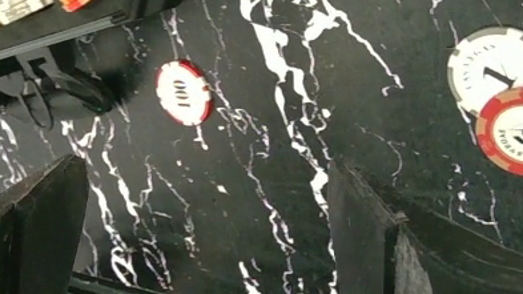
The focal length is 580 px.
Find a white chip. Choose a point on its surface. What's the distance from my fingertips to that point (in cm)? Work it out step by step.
Where the fingertips would meet: at (203, 168), depth: about 14.9 cm
White chip: at (184, 93), depth: about 33.9 cm
Forward = object depth - fingertip depth = 33.9 - 14.9 = 19.0 cm
Right of the fingertips: about -2.1 cm
Down from the fingertips: about -2.1 cm
Distance = sqrt(forward^2 + right^2 + down^2) = sqrt(19.0^2 + (-2.1)^2 + (-2.1)^2) = 19.2 cm
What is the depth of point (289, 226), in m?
0.33
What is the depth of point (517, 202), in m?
0.24
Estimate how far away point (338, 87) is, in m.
0.28
